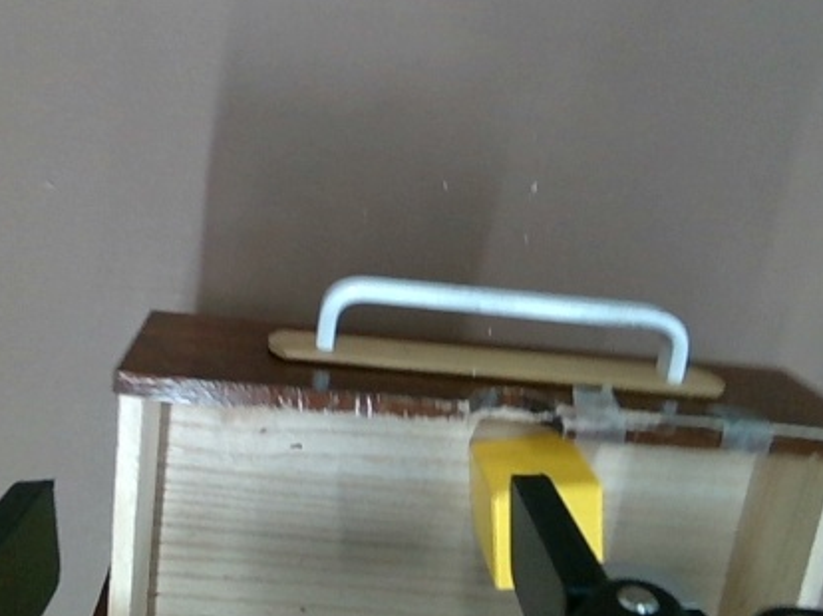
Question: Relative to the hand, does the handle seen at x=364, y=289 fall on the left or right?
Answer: From what I can see, right.

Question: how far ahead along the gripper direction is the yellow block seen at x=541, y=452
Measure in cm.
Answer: Looks like 18.8 cm.

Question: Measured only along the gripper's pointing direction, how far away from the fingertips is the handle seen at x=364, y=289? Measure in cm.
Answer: 16.8 cm in the pointing direction.

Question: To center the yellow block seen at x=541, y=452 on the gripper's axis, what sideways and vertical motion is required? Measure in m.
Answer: You'd move 0.109 m right and 0.075 m down.

